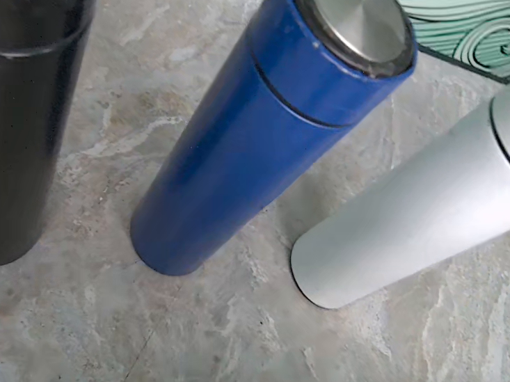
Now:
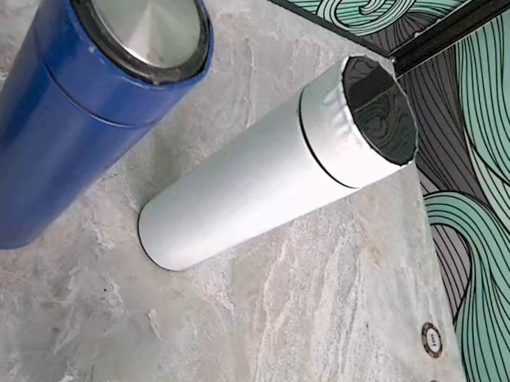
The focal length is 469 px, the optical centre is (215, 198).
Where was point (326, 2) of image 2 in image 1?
[464, 44]
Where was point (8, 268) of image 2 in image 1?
[174, 295]
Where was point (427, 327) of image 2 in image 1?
out of view
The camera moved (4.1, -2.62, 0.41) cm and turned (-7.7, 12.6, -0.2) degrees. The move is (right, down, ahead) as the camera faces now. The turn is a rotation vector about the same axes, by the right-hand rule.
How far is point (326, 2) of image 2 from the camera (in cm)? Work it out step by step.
In image 1: (464, 44)
Lens distortion: small, but non-square pixels can throw off triangulation
Estimated depth ≈ 69.7 cm
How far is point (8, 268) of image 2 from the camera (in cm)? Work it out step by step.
In image 1: (174, 295)
Lens distortion: small, but non-square pixels can throw off triangulation
Estimated depth ≈ 33.1 cm
